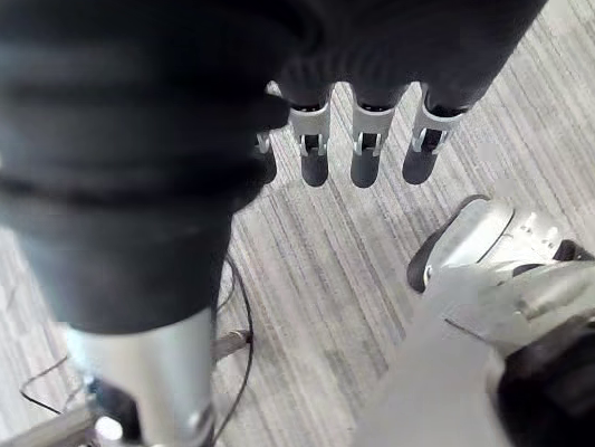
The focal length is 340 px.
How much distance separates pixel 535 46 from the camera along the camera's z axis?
56.0 centimetres

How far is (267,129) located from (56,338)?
935 mm

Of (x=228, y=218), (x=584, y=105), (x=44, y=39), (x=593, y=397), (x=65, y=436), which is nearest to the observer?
(x=44, y=39)

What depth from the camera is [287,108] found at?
0.07 m

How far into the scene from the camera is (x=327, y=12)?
6.0cm

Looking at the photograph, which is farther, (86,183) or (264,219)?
(264,219)

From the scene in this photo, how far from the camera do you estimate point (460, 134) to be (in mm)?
584

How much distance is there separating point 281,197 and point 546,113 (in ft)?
1.53

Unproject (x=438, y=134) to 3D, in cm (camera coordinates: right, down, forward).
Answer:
(6.1, -3.9, 14.8)

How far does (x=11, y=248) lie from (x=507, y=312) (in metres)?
1.03

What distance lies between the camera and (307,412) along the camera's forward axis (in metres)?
0.61

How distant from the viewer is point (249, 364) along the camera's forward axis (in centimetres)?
64.6

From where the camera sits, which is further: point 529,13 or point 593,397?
point 593,397

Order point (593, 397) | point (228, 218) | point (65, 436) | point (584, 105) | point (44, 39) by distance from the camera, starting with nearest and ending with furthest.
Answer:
point (44, 39)
point (228, 218)
point (593, 397)
point (65, 436)
point (584, 105)

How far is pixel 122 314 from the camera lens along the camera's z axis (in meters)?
0.06

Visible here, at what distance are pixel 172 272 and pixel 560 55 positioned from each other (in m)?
0.72

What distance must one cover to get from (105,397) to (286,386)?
62.0cm

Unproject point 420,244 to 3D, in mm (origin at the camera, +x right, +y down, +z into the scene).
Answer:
(217, 37, 590)

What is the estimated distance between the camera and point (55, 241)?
54 millimetres

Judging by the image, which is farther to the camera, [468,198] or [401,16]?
[468,198]

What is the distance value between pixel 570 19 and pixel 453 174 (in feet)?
1.00

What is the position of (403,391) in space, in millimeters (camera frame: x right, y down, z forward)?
(52, 82, 158)

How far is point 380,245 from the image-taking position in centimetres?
60.6
